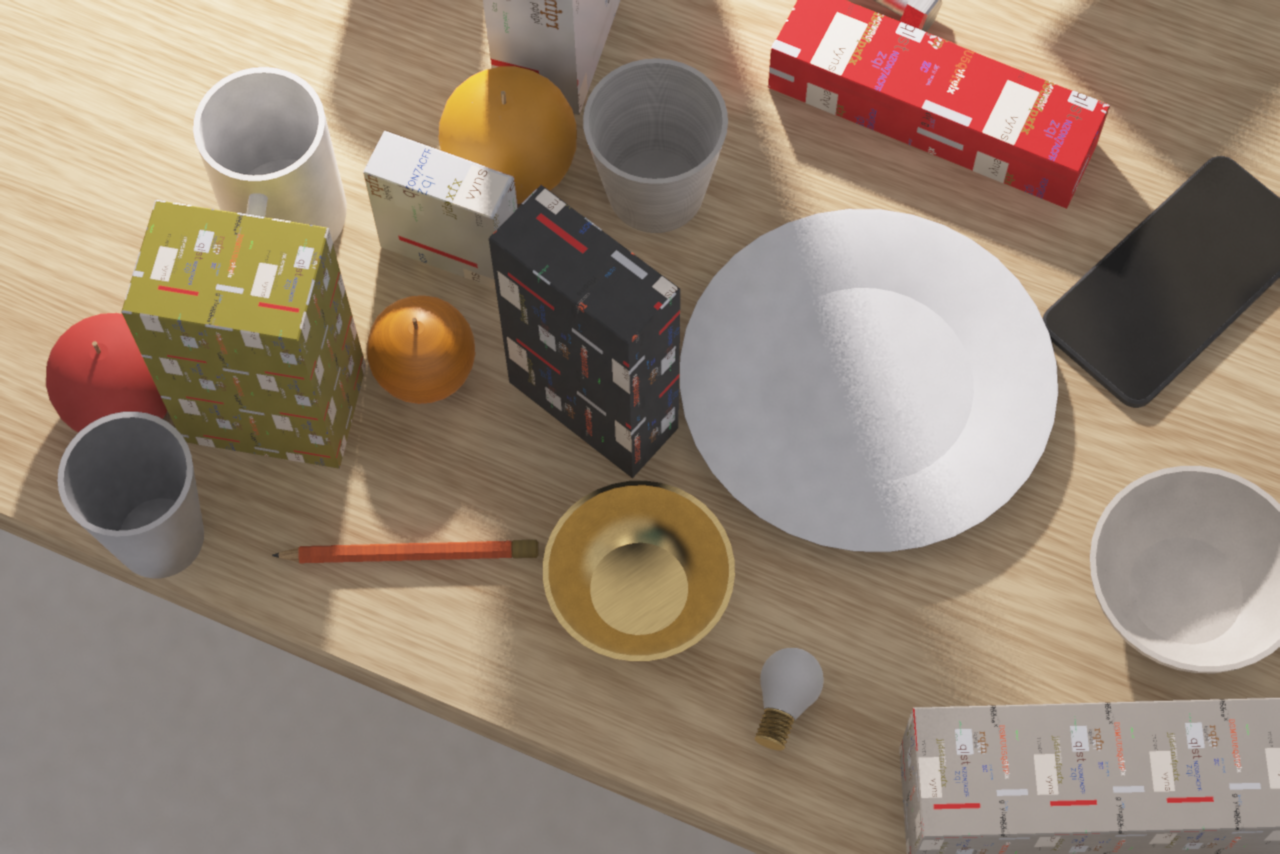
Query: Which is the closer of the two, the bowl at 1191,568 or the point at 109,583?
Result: the bowl at 1191,568
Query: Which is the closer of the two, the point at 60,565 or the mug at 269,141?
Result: the mug at 269,141
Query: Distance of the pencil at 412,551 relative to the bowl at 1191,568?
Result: ~0.42 meters
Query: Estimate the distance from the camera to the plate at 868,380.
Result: ~1.32 meters
